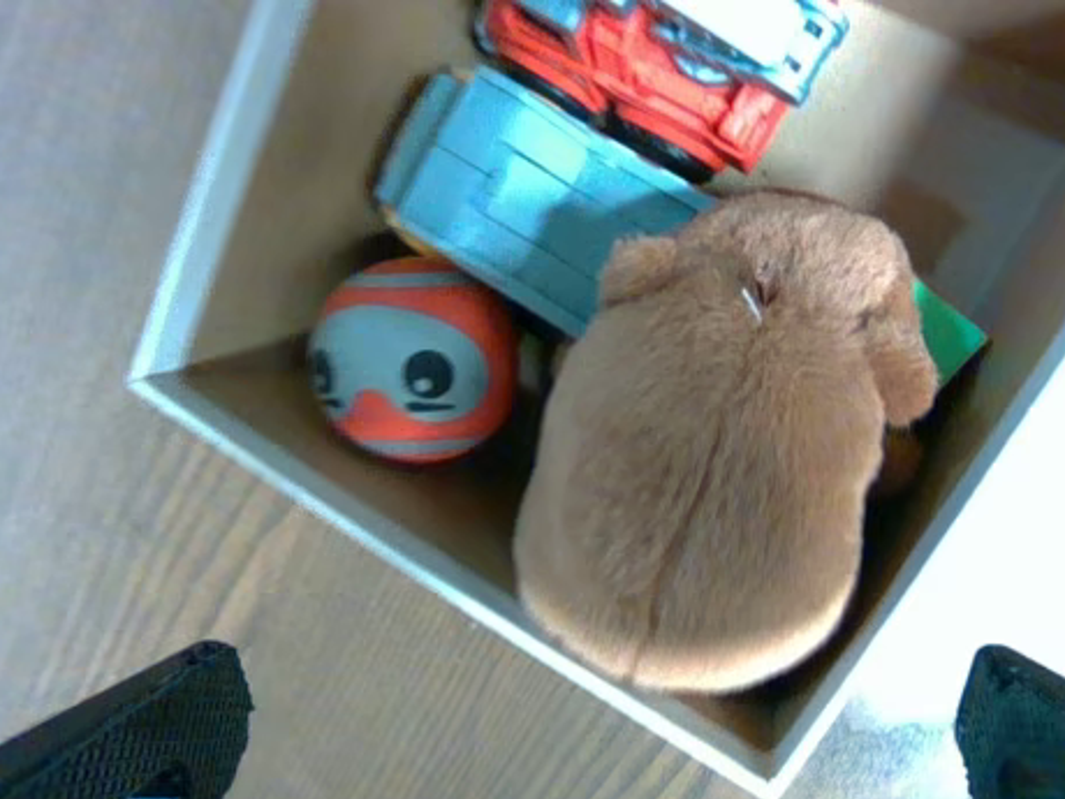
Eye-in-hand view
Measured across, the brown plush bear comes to 2.5 in.
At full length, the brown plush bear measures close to 4.1 in.
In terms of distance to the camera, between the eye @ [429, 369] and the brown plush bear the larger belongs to the eye.
